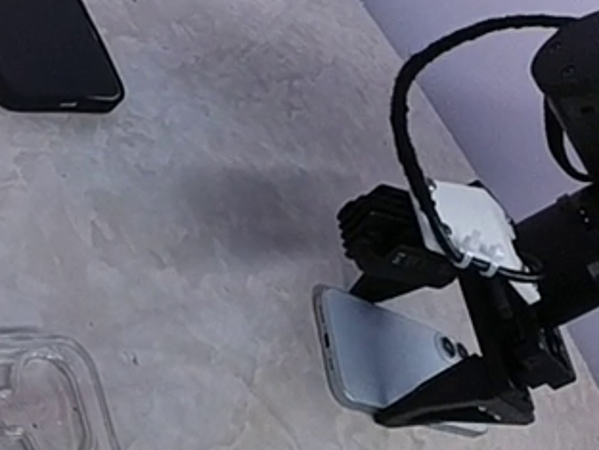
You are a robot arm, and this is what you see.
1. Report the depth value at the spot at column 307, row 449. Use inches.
Approximately 11.7 in
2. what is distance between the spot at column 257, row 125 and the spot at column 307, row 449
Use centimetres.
Approximately 21.6 cm
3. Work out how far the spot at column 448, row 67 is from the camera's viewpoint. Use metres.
Approximately 0.819 m
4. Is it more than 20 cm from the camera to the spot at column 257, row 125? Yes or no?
Yes
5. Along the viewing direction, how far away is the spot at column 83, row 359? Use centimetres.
Approximately 23.7 cm
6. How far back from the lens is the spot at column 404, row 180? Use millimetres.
Approximately 558 mm
